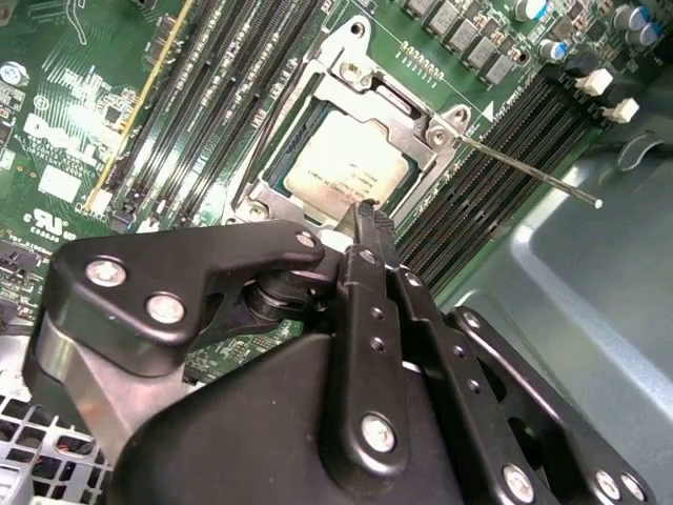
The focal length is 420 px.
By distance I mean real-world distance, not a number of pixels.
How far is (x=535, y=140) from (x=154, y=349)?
0.586 ft

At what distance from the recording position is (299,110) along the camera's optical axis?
0.164 m

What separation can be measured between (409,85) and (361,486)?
0.488 ft

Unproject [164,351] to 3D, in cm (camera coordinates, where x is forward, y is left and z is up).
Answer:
(6.7, 2.8, -1.7)

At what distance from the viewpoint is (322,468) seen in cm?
6.3

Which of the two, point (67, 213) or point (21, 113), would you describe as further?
point (67, 213)

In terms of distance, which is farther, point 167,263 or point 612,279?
point 612,279

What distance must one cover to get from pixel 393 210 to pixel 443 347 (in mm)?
105

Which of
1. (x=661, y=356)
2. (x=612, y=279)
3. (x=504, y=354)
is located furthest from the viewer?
(x=612, y=279)

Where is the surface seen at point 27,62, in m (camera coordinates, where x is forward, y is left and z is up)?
(0.145, 0.108, 0.066)

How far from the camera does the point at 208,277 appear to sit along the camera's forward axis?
8.5 cm

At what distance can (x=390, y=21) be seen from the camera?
6.10 inches

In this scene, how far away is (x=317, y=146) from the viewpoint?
0.168 m

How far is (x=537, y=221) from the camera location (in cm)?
20.4

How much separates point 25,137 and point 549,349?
0.220 meters

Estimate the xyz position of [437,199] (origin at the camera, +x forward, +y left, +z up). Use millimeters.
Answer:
(193, -48, 23)

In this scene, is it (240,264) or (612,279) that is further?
(612,279)

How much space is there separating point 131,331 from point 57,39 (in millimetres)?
133

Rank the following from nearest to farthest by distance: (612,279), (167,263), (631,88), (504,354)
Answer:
(167,263) → (504,354) → (612,279) → (631,88)

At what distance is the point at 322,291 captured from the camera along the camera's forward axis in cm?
11.7

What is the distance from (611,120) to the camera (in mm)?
171

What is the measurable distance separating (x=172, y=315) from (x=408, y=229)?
14.5 cm

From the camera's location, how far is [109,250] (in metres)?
0.076
